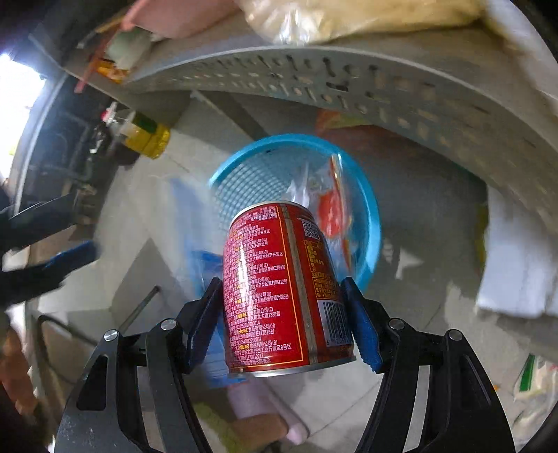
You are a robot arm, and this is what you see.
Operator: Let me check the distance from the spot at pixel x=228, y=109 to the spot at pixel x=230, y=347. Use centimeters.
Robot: 40.2 cm.
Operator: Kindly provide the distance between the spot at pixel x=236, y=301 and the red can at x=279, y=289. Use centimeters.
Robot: 2.1 cm.
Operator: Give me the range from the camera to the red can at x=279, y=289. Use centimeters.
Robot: 8.7 cm.
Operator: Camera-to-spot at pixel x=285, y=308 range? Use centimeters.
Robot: 8.3 cm.
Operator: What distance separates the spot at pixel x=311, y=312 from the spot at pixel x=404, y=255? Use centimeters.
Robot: 34.4 cm.
